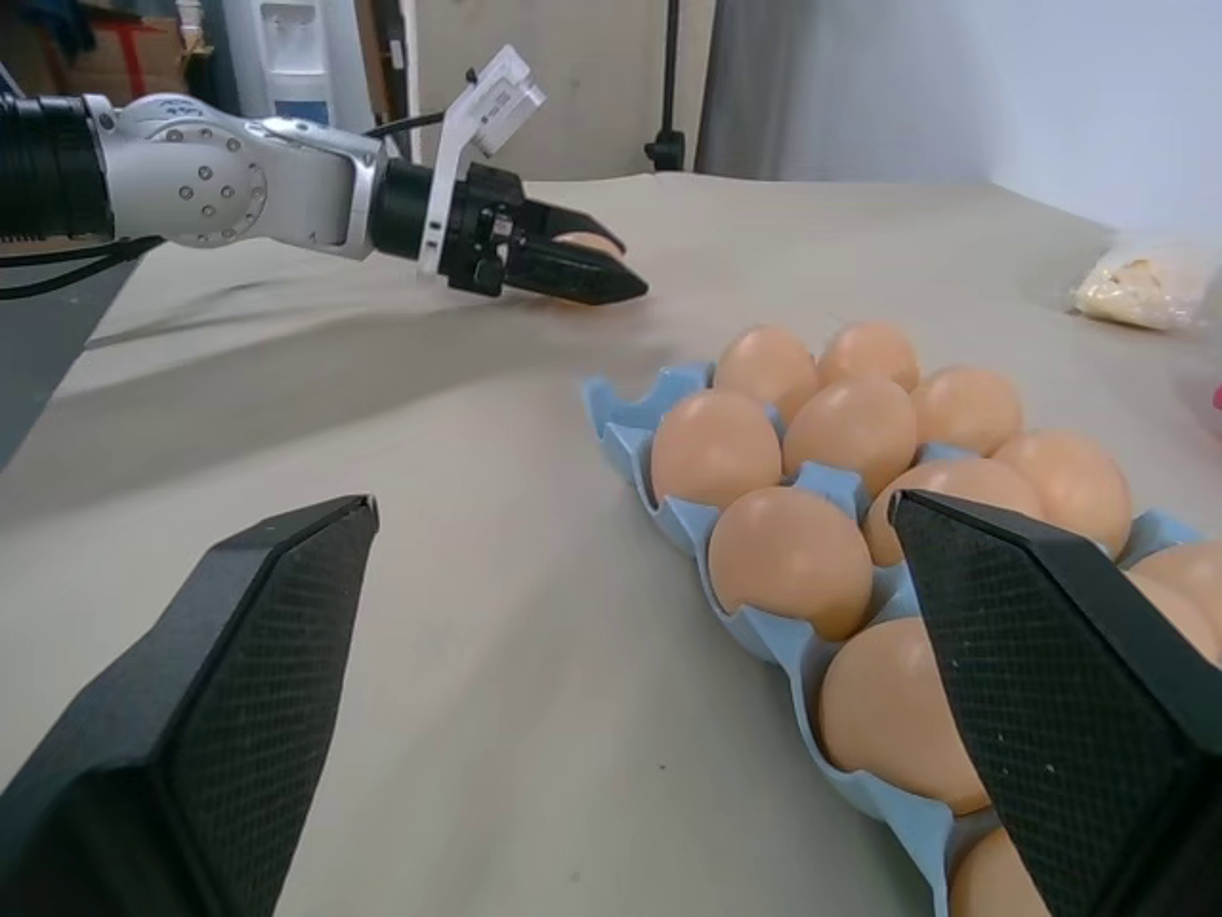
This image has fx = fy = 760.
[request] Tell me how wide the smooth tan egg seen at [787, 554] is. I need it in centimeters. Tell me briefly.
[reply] About 4.2 centimeters, judging by the image.
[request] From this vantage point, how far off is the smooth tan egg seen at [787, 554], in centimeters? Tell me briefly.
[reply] About 18.6 centimeters from the camera.
